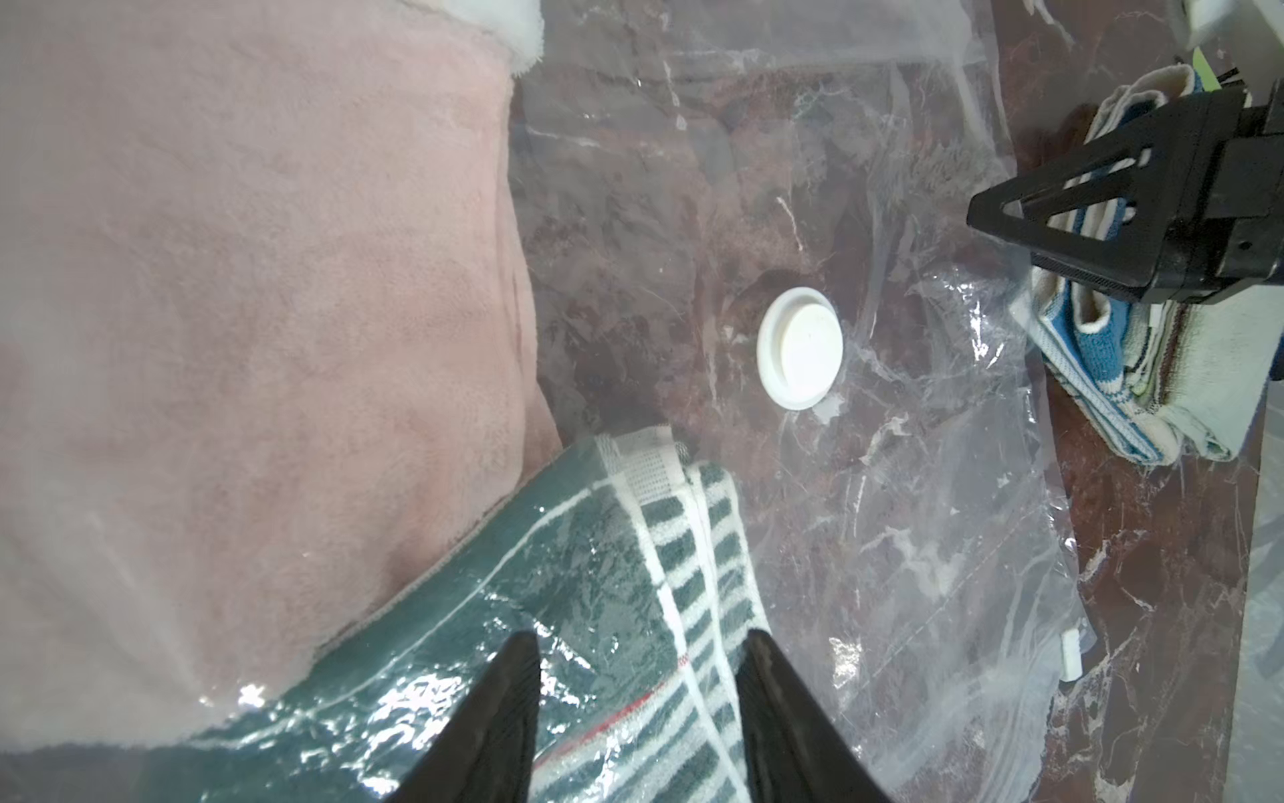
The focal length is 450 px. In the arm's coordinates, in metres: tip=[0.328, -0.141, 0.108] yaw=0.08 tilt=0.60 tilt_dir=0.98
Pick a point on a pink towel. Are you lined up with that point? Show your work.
Pink towel: pixel (242, 314)
Going straight down, the gripper lands at: (547, 527)
Gap right in the picture: about -0.081 m
Gap up in the picture: about 0.069 m
Picture right, in the arm's axes = (cos(yaw), sin(yaw)) = (cos(0.08), sin(0.08)) = (0.997, 0.080)
Picture up, in the arm's axes = (-sin(yaw), cos(yaw)) = (-0.080, 0.997)
Move = gap right * picture right + gap up * picture up = -0.081 * (0.997, 0.080) + 0.069 * (-0.080, 0.997) = (-0.086, 0.062) m
New position = tip + move = (0.328, -0.141) + (-0.086, 0.062) = (0.242, -0.079) m
Distance to move = sqrt((-0.086)^2 + 0.062^2) = 0.106 m
Lined up (within 0.02 m)? 0.106 >= 0.02, so no
